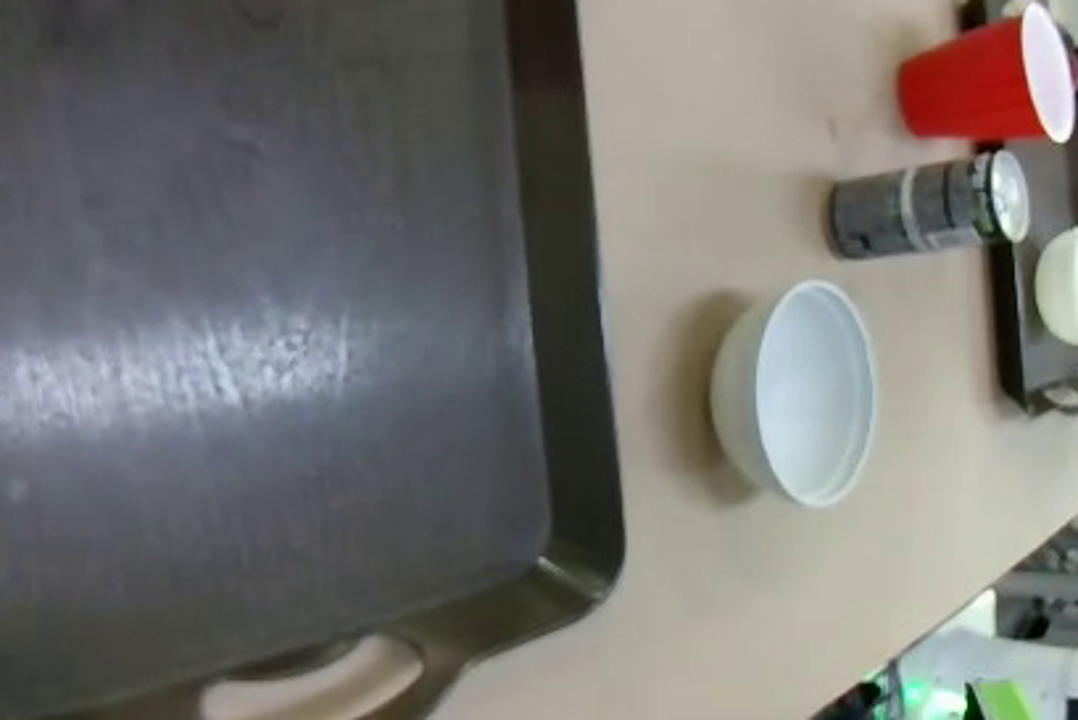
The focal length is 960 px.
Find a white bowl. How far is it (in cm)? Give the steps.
Location: (794, 365)
Opposite edges: (792, 288), (792, 497)
Apparent span = 497 - 288 = 209 px
Real span ≈ 10.4 cm
Distance from the camera = focal length × real span / apparent span = 960 × 10.4 / 209 = 47.8 cm
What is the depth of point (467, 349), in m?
0.37
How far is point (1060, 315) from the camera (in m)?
0.75
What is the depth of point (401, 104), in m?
0.35
